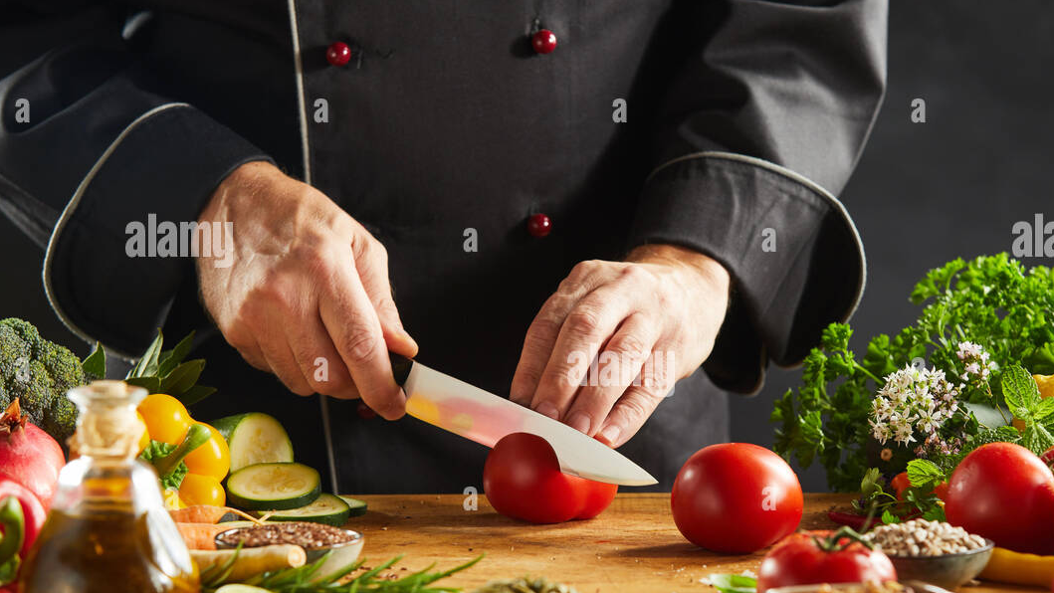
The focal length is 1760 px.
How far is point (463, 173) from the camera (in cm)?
121.4
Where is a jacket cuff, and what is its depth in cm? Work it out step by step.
Position in the image: (123, 220)
Endpoints: (79, 336), (198, 111)
Apparent span = √((198 − 79)² + (336 − 111)²) = 255 px
Actual span ≈ 16.3 cm
Distance from the camera = focal length × actual span / apparent span = 1760 × 16.3 / 255 = 112.5 cm
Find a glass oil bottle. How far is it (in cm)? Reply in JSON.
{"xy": [107, 548], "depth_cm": 76.1}
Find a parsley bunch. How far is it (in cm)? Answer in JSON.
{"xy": [936, 336], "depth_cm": 125.0}
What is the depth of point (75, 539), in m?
0.761
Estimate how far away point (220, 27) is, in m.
1.179
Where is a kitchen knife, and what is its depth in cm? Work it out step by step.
Position in the image: (505, 422)
Endpoints: (393, 375), (655, 482)
Apparent span = √((655 − 393)² + (482 − 375)²) = 283 px
Actual span ≈ 17.2 cm
Distance from the camera = focal length × actual span / apparent span = 1760 × 17.2 / 283 = 107.0 cm
